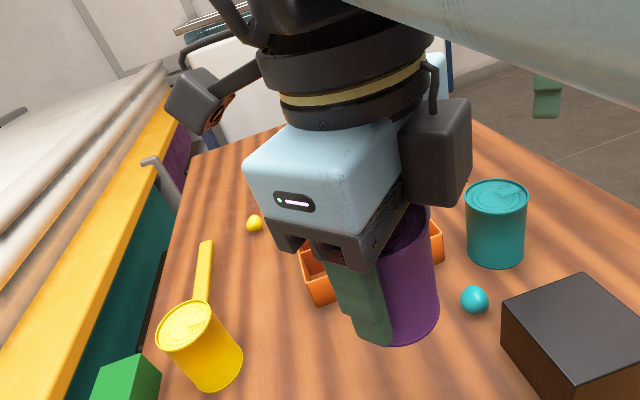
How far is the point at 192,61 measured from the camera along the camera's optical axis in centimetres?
200.3

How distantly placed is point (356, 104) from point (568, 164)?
6.977 ft

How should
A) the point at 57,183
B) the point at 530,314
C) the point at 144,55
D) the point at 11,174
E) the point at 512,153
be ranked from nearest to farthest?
the point at 530,314 < the point at 512,153 < the point at 57,183 < the point at 11,174 < the point at 144,55

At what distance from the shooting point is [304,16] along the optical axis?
10.2 cm

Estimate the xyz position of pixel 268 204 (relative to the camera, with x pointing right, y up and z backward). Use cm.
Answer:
(-2.0, -0.2, -13.6)

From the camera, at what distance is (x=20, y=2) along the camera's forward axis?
6.970 feet

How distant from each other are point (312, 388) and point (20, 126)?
6.859 feet

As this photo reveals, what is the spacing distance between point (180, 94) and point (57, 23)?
2.837 m

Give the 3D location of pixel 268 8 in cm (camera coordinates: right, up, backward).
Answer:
(-1.6, 6.1, -10.8)

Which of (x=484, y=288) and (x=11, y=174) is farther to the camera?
(x=11, y=174)

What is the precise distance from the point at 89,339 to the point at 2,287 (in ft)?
0.603

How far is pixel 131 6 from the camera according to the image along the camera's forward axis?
2.186 metres

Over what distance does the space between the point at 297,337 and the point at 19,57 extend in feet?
9.570

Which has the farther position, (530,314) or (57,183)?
(57,183)

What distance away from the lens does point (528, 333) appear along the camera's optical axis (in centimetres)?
27.7

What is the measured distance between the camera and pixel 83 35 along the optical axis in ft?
7.470

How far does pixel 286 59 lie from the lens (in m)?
0.114

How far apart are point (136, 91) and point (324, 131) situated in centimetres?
171.9

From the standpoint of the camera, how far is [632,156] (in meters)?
1.718

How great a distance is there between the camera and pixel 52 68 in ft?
7.663

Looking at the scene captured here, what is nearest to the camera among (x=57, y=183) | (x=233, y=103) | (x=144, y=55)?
(x=57, y=183)

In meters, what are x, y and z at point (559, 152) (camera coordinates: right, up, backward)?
(1.329, 0.264, -1.899)

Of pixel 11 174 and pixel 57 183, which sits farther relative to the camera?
pixel 11 174
